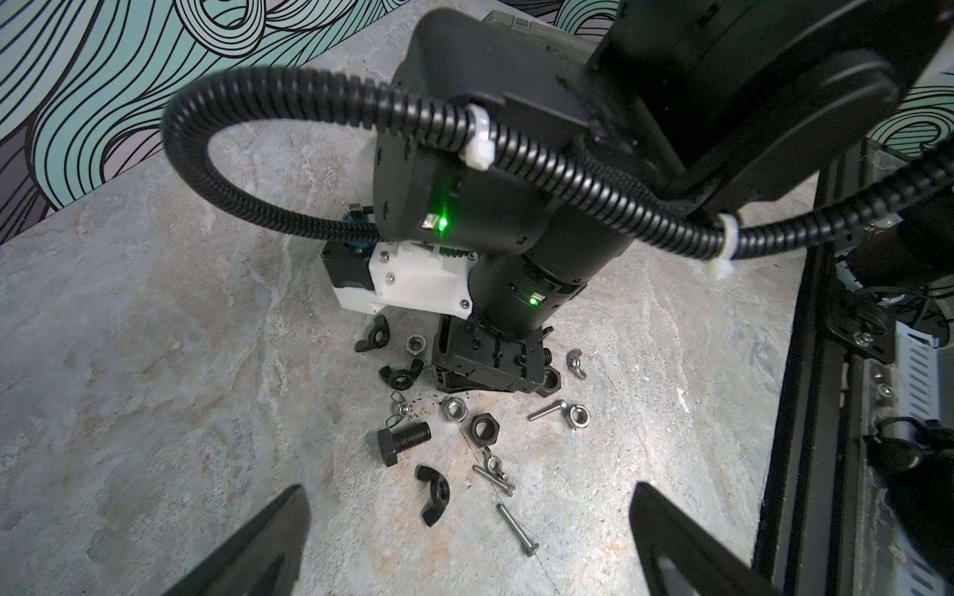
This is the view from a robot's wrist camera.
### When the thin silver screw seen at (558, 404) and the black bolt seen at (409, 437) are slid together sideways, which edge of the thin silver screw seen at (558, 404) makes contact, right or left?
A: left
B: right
A

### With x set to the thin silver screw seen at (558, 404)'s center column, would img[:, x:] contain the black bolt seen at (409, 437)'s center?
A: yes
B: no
B

